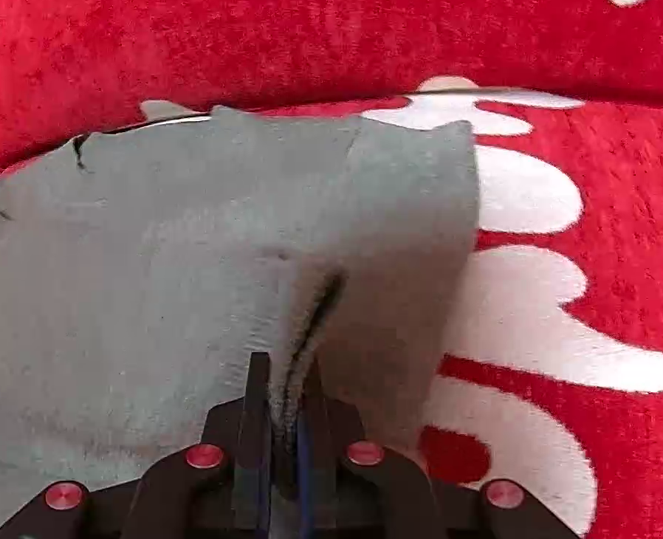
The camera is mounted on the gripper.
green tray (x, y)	not in the image
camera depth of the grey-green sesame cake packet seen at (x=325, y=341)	not in the image
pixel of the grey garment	(x=114, y=280)
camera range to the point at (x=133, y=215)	9.6 in
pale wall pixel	not in the image
